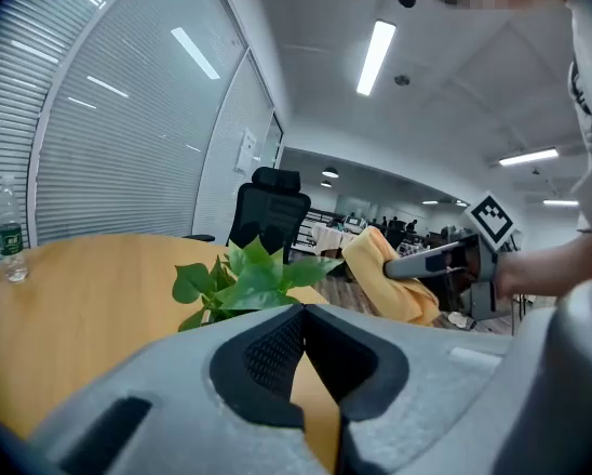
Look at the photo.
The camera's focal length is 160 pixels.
Of the two, the point at 241,83 and the point at 193,143, the farther is the point at 241,83.
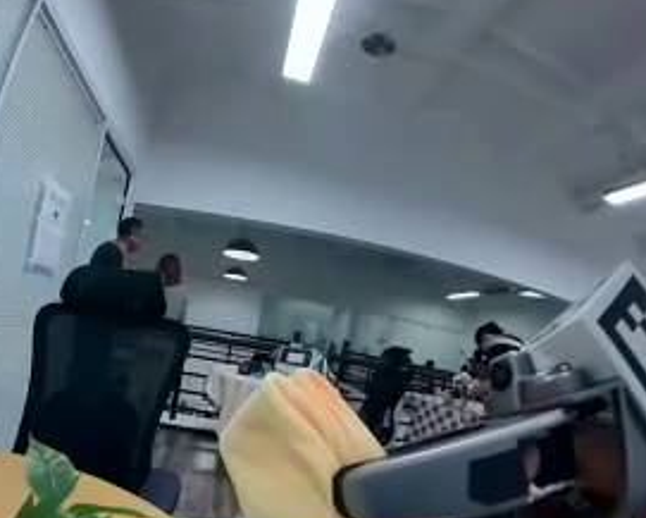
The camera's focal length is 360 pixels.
Of the two, the point at 230,132 and the point at 32,428, the farther is the point at 230,132.
